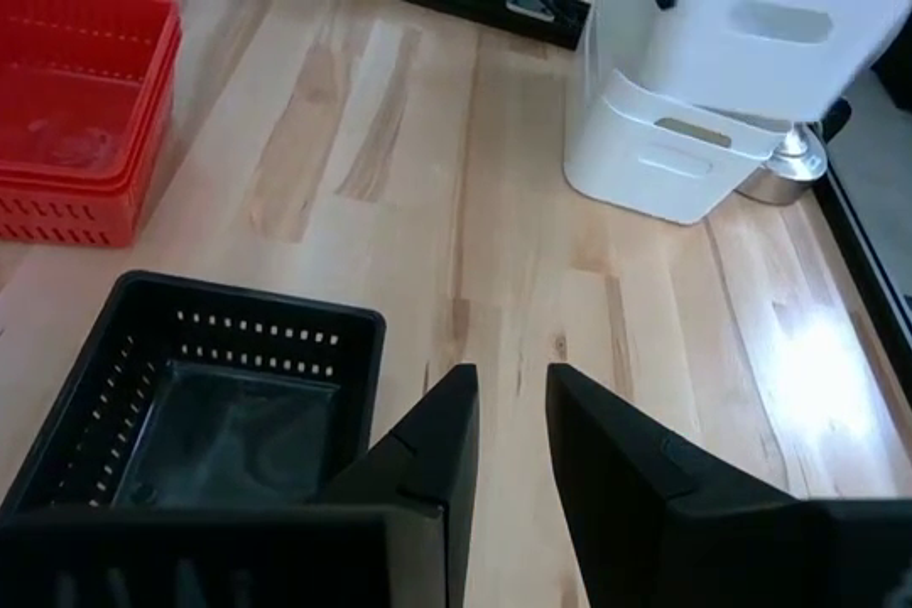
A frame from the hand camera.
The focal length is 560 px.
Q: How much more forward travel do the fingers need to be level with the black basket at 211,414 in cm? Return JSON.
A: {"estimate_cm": 12.5}
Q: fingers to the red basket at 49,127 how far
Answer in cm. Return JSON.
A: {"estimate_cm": 35.6}
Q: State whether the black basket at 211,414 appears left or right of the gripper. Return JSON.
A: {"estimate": "left"}
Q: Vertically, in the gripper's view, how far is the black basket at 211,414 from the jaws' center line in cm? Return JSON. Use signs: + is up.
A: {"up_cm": -8.2}
